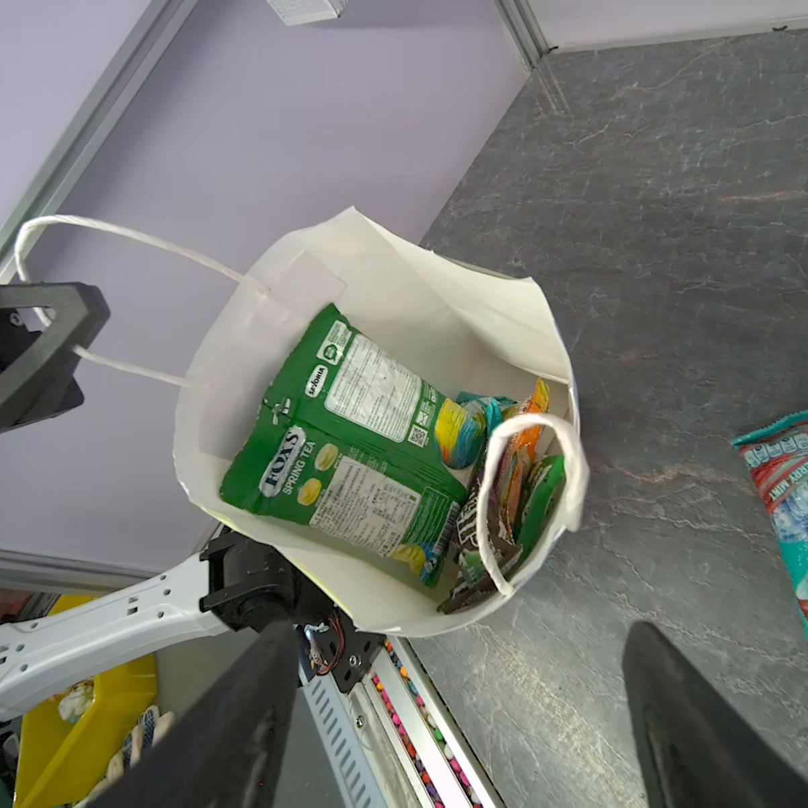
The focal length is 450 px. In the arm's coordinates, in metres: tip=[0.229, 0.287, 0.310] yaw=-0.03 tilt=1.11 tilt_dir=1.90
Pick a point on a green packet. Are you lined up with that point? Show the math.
Green packet: pixel (351, 464)
Going straight down, the gripper lands at: (711, 672)
Error right in the picture ≈ -0.156 m
Error up in the picture ≈ 0.107 m
Picture right, in the arm's axes = (cos(yaw), sin(yaw)) = (cos(-0.03), sin(-0.03)) = (1.000, -0.030)
Picture up, in the arm's axes = (-sin(yaw), cos(yaw)) = (0.030, 1.000)
Move = error right * picture right + error up * picture up = -0.156 * (1.000, -0.030) + 0.107 * (0.030, 1.000) = (-0.153, 0.112) m
Goal = tip + move = (0.229, 0.287) + (-0.153, 0.112) = (0.076, 0.399) m
Length of the move = sqrt((-0.153)^2 + 0.112^2) = 0.190 m
Lined up (within 0.02 m)? 0.190 >= 0.02, so no
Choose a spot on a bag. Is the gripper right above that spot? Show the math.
Bag: pixel (435, 318)
Going straight down, the gripper lands at: (711, 672)
Error right in the picture ≈ -0.103 m
Error up in the picture ≈ 0.209 m
Picture right, in the arm's axes = (cos(yaw), sin(yaw)) = (cos(-0.03), sin(-0.03)) = (1.000, -0.030)
Picture up, in the arm's axes = (-sin(yaw), cos(yaw)) = (0.030, 1.000)
Move = error right * picture right + error up * picture up = -0.103 * (1.000, -0.030) + 0.209 * (0.030, 1.000) = (-0.097, 0.212) m
Goal = tip + move = (0.229, 0.287) + (-0.097, 0.212) = (0.132, 0.499) m
Length of the move = sqrt((-0.097)^2 + 0.212^2) = 0.233 m
Lined up (within 0.02 m)? 0.233 >= 0.02, so no
